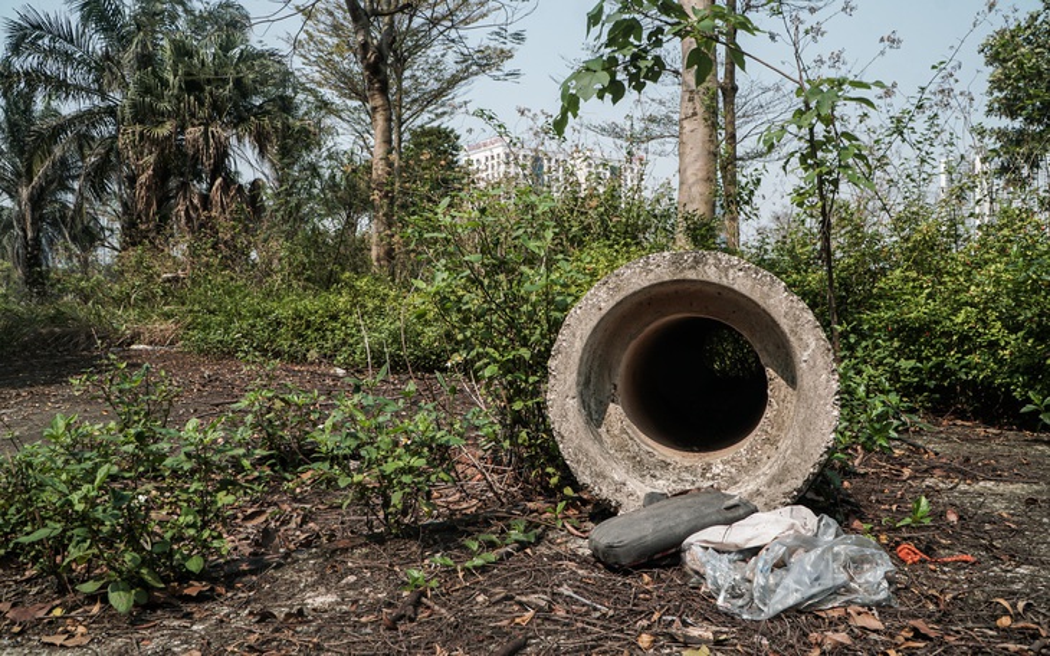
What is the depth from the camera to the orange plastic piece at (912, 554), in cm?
327.2
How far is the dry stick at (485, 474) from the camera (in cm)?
399.0
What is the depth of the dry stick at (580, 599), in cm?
297.1
